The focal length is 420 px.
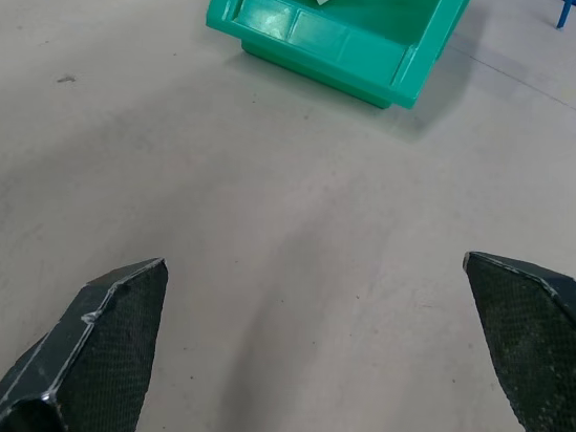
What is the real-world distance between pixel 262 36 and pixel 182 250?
0.131m

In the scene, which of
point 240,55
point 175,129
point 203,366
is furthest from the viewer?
point 240,55

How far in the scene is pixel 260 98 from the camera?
0.238 m

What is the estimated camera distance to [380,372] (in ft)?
0.500

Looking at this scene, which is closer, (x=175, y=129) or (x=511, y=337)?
(x=511, y=337)

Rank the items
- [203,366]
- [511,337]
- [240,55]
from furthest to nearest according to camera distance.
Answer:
1. [240,55]
2. [203,366]
3. [511,337]

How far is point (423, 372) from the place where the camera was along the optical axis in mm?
154

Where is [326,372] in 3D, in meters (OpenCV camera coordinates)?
(0.014, 0.057, 0.149)

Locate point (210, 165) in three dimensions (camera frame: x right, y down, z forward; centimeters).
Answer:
(-3.8, -2.5, 20.0)

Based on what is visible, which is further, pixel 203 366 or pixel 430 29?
pixel 430 29

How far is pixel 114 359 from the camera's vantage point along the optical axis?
0.070 m

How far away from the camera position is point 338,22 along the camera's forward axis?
0.738 ft

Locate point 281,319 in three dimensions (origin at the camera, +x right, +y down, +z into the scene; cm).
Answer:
(-0.2, 4.0, 15.9)

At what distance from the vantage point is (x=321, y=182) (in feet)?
0.679

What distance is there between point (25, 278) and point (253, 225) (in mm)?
91

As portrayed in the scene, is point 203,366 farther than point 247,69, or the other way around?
point 247,69

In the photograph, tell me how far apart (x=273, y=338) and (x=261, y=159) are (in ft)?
0.304

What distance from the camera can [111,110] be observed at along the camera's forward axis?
21.0 cm

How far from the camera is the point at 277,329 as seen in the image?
6.14 inches

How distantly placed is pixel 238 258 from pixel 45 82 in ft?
0.474

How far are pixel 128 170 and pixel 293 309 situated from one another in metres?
0.099

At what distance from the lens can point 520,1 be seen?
0.396m

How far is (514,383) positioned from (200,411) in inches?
3.74
